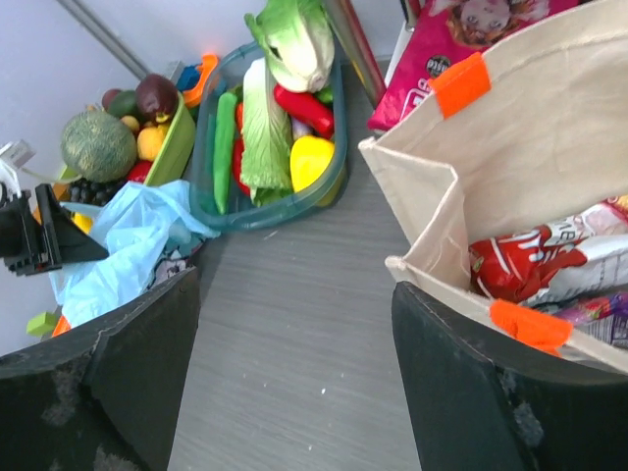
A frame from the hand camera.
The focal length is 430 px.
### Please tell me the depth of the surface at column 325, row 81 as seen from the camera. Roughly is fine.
Approx. 24 inches

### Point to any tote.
column 566, row 118

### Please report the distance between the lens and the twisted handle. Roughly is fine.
Not in view

